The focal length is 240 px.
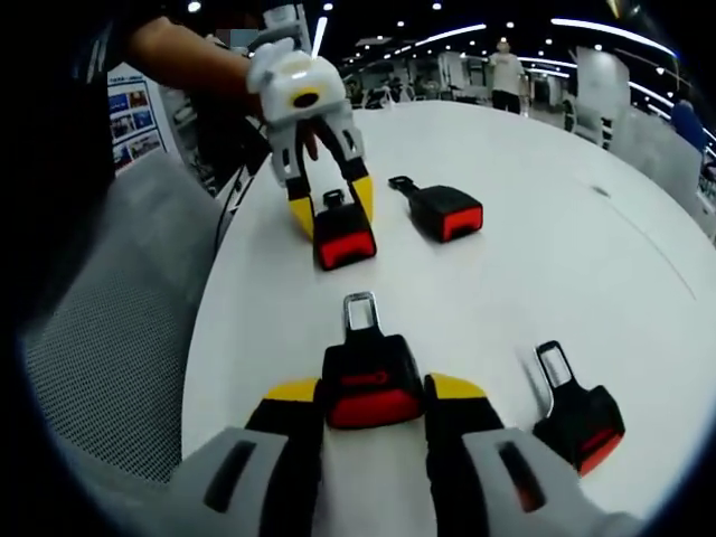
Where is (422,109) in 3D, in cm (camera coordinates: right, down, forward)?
(28.4, -84.0, 96.2)

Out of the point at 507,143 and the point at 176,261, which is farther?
the point at 507,143

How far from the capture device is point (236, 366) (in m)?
0.146

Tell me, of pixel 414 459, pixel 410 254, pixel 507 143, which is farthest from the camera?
pixel 507 143

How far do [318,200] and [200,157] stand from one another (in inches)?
41.46

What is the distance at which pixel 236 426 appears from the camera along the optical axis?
11.2 cm

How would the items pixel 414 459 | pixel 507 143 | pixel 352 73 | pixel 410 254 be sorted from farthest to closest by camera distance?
pixel 352 73, pixel 507 143, pixel 410 254, pixel 414 459

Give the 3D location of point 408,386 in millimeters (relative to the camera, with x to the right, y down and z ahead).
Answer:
(20, 53, 102)

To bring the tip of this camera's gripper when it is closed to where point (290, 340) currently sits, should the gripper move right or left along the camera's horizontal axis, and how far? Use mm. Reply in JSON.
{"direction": "left", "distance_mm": 58}

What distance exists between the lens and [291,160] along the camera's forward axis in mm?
209

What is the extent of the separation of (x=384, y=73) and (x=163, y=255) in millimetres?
6754

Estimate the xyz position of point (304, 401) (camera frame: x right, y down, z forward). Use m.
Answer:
(-0.025, 0.051, 0.083)

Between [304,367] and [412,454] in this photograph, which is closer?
[412,454]

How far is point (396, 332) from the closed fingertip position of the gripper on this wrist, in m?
0.036

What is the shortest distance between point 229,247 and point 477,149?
1.534 ft

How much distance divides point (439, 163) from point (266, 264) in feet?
0.988

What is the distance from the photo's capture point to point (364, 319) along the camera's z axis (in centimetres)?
15.8

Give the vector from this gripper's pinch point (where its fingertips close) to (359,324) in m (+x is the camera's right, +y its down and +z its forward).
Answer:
(-0.008, -0.028, 0.030)

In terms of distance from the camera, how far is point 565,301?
0.131m

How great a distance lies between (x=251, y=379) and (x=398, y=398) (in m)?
0.103

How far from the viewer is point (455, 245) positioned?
19.6 cm

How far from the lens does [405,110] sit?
0.974 m

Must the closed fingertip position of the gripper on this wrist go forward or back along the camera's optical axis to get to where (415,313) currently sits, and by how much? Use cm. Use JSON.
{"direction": "forward", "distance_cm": 2.9}

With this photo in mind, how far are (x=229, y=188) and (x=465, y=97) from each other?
5.792 meters

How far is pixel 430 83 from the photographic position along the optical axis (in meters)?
4.103

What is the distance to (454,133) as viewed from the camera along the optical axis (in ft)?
1.628

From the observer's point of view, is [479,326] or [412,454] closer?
[412,454]
